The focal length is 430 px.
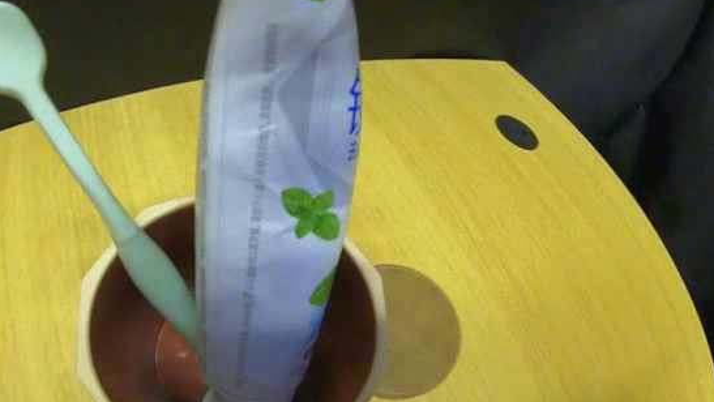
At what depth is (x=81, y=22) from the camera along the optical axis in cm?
30.7

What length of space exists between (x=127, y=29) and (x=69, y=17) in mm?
62

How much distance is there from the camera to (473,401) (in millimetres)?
282

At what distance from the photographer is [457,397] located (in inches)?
11.03

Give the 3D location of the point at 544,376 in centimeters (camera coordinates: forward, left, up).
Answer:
(31.4, -17.7, -15.9)

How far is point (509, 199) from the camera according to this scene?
42.8cm

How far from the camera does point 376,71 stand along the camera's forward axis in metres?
0.500

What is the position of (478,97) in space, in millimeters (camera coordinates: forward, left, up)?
(528, -166, 159)

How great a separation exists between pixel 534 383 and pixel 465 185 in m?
0.221

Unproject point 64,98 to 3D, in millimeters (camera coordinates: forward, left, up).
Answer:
(360, 299, 144)

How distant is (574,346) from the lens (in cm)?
34.3

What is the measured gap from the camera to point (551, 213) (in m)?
0.437

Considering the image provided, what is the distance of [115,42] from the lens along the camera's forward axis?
0.348 metres

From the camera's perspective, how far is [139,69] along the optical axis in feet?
1.276

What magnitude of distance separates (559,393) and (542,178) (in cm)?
27.1
